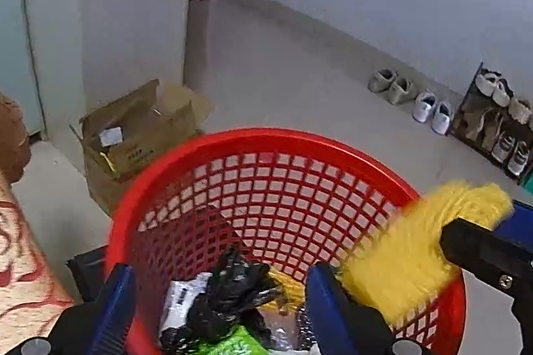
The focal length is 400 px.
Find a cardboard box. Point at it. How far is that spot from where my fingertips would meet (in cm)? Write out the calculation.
Where the fingertips would meet: pixel (216, 279), depth ~ 13.1 cm
Cardboard box: pixel (154, 118), depth ~ 97.7 cm
Ahead = object depth - fingertip depth = 97.7 - 13.1 = 84.6 cm
Right of the fingertips ~ -15.4 cm
Down from the fingertips ~ -17.0 cm
Straight-line distance = sqrt(ahead**2 + right**2 + down**2) = sqrt(84.6**2 + (-15.4)**2 + (-17.0)**2) = 87.7 cm
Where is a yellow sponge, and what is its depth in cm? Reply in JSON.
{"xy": [398, 272], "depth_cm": 14.7}
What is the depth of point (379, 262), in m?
0.15
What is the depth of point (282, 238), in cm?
33.4
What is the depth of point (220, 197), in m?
0.30
